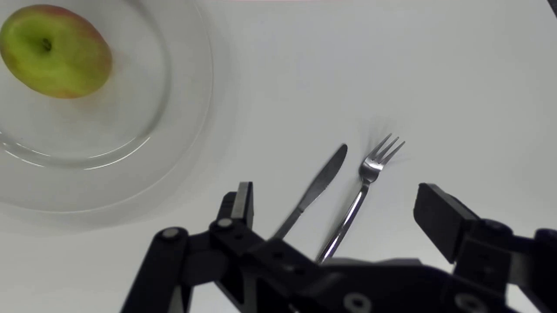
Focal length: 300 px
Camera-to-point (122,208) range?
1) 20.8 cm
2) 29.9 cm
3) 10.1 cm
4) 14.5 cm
2
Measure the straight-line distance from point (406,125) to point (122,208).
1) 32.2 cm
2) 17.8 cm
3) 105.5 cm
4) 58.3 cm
1
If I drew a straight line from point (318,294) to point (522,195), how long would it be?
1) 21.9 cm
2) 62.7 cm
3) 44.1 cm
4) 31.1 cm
3
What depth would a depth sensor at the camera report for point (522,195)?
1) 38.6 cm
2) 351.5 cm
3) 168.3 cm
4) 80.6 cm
1
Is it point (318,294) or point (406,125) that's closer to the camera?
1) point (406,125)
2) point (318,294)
2
